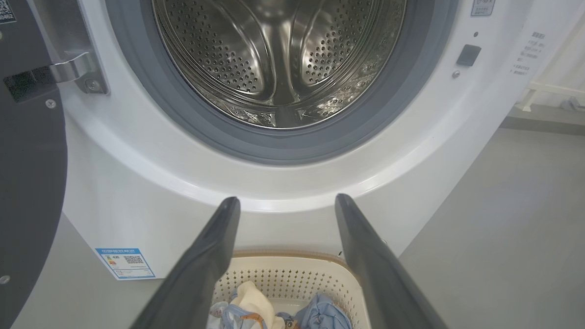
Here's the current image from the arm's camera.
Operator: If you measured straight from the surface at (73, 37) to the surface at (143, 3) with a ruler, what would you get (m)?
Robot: 0.06 m
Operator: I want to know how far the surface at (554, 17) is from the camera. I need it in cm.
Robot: 24 cm
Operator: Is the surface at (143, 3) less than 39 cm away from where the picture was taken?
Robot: yes
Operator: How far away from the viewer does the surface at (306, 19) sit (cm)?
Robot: 49 cm
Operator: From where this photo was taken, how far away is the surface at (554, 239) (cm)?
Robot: 68 cm
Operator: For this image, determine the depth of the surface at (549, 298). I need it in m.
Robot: 0.54 m
